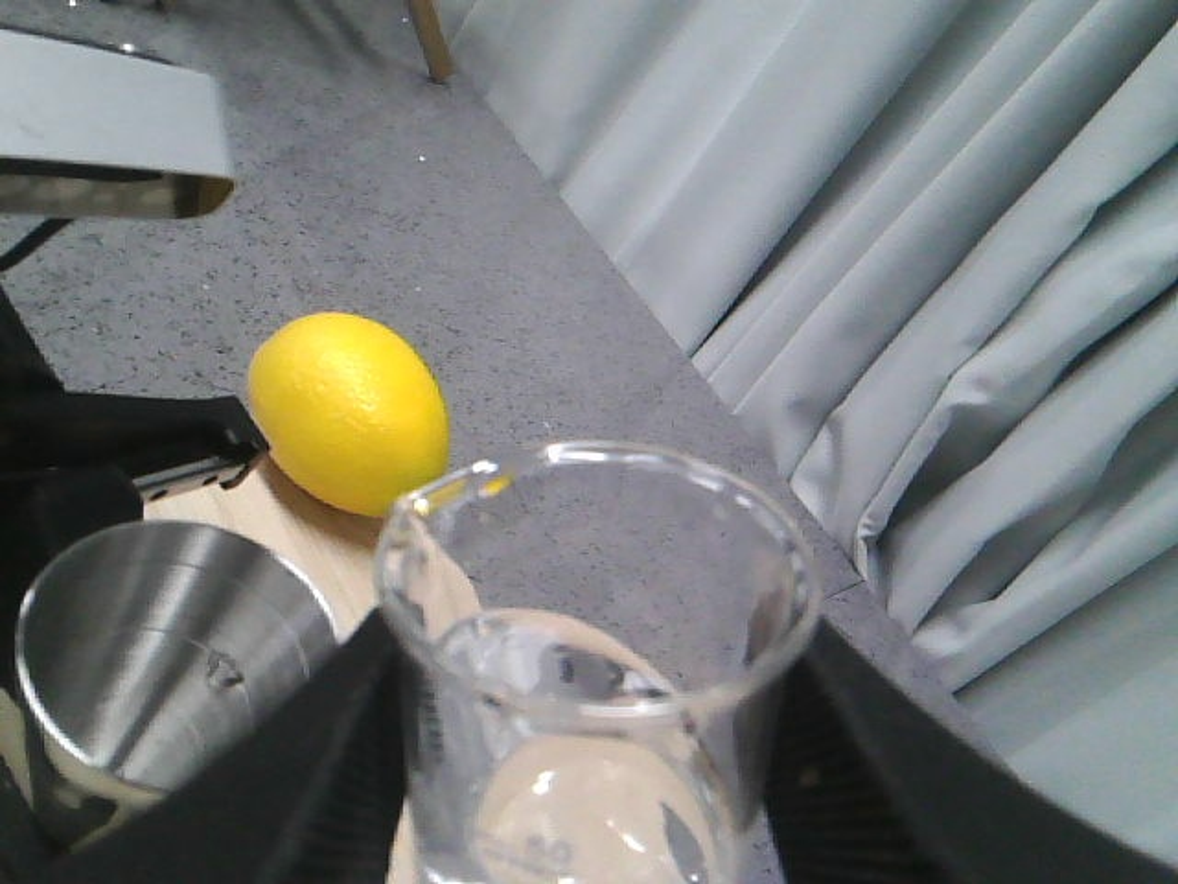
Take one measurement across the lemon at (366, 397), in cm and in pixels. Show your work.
Real span ≈ 6.5 cm
Edge pixels: (273, 460), (423, 359)
Span in pixels = √((423 - 273)² + (460 - 359)²) = 181 px
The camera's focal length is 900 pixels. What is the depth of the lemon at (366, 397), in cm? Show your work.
Distance from the camera = focal length · real span / span in pixels = 900 · 6.5 / 181 = 32.3 cm
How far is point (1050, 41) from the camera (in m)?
0.499
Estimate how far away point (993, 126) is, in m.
0.516
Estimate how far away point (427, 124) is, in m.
0.689
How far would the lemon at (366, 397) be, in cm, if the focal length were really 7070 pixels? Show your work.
Distance from the camera = focal length · real span / span in pixels = 7070 · 6.5 / 181 = 253.9 cm
